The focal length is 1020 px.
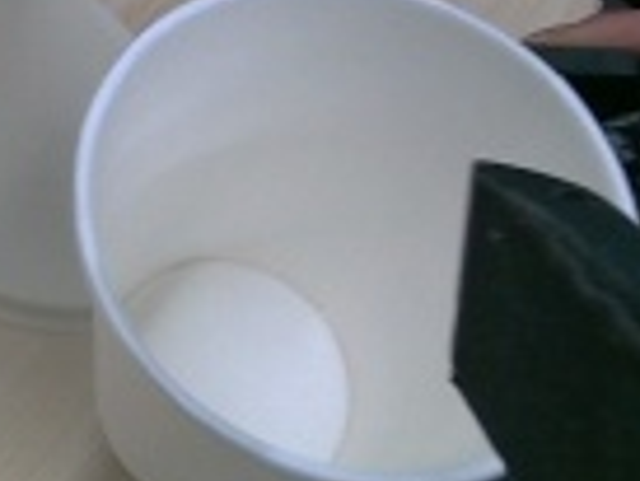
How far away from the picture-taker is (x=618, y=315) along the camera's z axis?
0.266 ft

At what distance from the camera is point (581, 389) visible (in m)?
0.09

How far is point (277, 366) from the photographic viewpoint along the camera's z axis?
0.25 meters

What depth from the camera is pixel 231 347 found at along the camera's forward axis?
25.0 cm

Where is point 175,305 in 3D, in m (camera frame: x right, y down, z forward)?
(-0.036, 0.016, 0.251)

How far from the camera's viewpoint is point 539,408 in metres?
0.09

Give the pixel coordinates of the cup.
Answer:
(329, 245)

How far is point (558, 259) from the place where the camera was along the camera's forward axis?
88mm

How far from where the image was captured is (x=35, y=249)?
9.84 inches

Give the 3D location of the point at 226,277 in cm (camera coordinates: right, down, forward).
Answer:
(-2.4, 0.9, 25.7)

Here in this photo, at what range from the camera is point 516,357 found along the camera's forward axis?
9.6 centimetres
